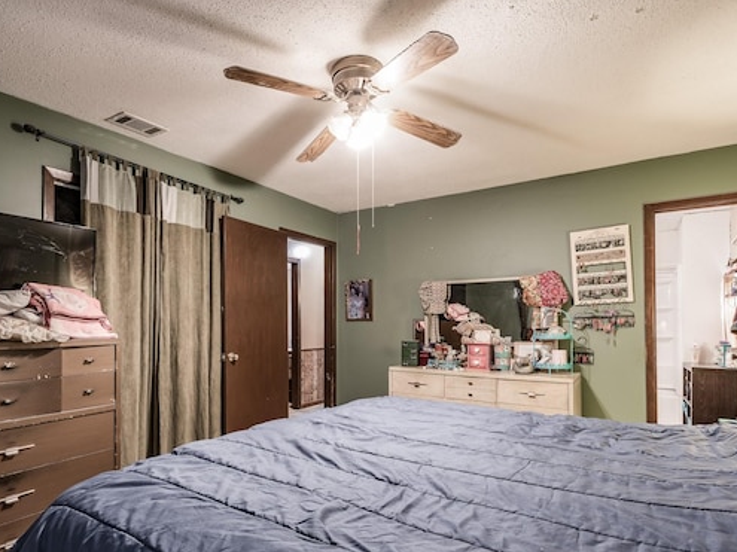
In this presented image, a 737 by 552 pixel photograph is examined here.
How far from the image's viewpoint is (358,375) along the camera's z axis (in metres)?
4.95

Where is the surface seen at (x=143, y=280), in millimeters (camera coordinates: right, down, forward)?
(-1508, 31, 2922)

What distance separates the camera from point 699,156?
3474 mm

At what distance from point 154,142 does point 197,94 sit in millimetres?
850

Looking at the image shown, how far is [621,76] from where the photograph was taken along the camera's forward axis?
91.8 inches

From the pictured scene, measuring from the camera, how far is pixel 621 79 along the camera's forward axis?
2.36 metres

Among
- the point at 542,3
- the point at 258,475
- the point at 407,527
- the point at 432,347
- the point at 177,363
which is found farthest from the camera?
the point at 432,347

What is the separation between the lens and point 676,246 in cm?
615

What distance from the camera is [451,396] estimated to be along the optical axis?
3.92 metres

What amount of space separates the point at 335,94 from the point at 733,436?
2.12m

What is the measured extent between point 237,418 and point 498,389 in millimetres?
2102

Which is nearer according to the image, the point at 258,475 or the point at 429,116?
the point at 258,475

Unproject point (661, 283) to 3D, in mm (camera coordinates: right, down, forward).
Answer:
(3824, 101, 6244)

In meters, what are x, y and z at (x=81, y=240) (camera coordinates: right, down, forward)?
(-1.71, -0.21, 2.57)

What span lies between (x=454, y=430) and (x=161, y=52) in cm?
210

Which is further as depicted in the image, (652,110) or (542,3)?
(652,110)

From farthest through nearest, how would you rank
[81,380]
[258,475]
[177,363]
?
[177,363], [81,380], [258,475]

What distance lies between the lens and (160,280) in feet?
9.99

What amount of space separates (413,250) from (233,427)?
2.44 meters

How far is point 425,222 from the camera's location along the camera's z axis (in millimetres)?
4651

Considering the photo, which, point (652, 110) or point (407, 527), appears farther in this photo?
point (652, 110)

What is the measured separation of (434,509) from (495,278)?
3.29 m

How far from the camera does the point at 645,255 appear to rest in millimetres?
3637
